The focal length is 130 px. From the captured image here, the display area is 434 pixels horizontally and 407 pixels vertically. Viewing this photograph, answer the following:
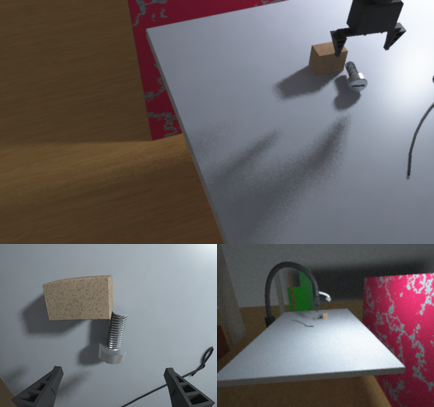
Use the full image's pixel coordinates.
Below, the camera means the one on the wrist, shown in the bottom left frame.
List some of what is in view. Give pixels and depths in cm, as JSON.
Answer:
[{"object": "box", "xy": [79, 298], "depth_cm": 11.3}, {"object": "bolt", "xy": [114, 339], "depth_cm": 15.7}]

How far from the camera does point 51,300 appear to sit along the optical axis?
11.5 centimetres

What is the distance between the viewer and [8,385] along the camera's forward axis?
29.1 centimetres

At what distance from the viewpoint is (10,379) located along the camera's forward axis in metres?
0.273

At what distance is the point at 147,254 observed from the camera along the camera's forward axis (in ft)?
0.449

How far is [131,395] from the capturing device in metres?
0.243

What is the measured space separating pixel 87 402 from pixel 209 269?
352 millimetres

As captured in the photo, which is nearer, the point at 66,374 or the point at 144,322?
the point at 144,322

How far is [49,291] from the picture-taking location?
112 mm

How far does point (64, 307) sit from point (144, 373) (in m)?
0.176

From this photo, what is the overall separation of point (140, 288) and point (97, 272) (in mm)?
57

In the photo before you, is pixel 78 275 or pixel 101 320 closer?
pixel 78 275

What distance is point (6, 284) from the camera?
0.163m

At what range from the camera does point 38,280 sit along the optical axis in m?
0.160

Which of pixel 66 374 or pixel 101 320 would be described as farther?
pixel 66 374

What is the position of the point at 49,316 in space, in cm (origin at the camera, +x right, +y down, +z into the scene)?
(-6.0, -1.0, 12.2)

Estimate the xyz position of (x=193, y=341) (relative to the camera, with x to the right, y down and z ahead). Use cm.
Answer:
(13.9, 2.4, 17.8)

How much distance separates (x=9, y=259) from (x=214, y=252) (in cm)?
30.3
